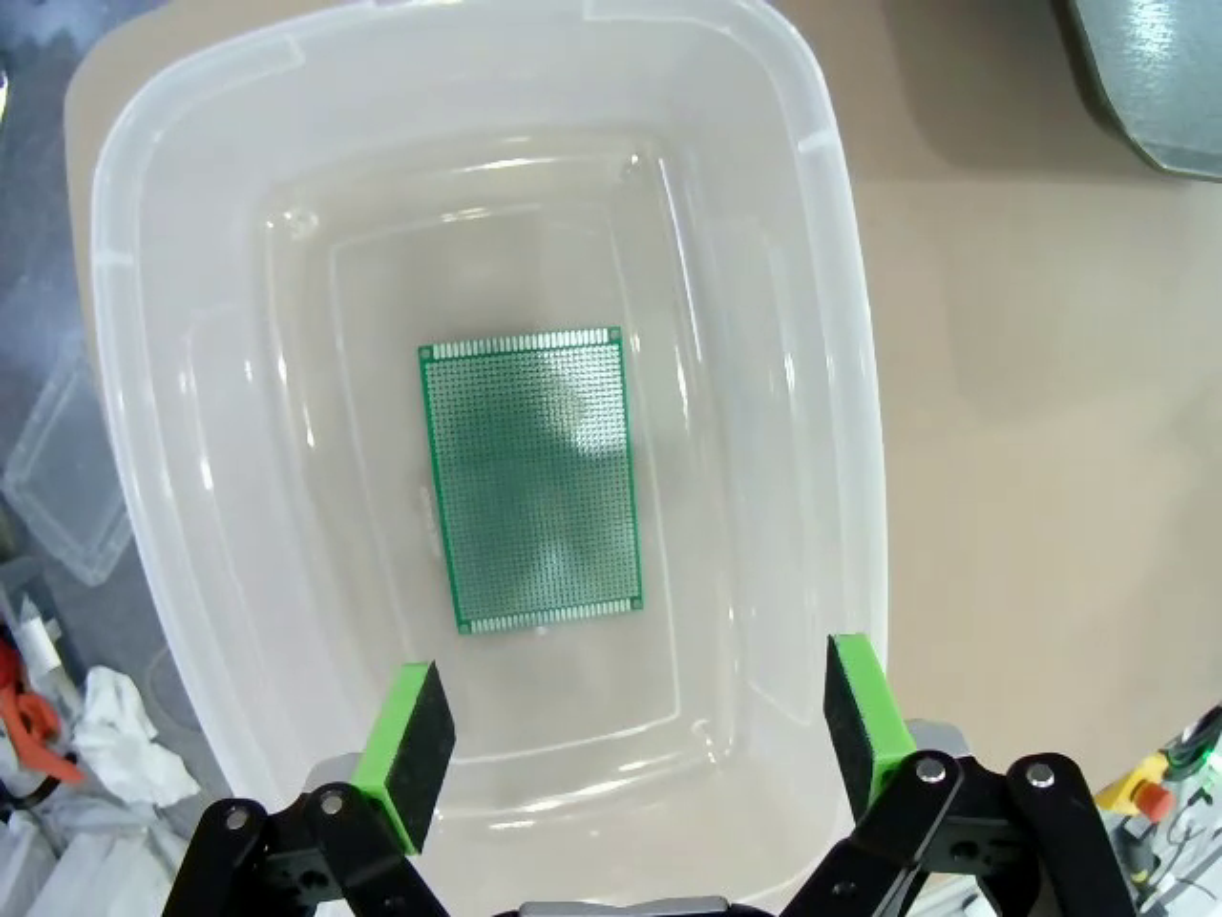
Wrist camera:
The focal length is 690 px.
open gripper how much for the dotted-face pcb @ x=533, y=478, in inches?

roughly 3.3 in

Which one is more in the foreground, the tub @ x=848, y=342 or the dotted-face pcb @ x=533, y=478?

the tub

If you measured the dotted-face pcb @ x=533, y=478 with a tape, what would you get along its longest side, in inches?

roughly 4.8 in

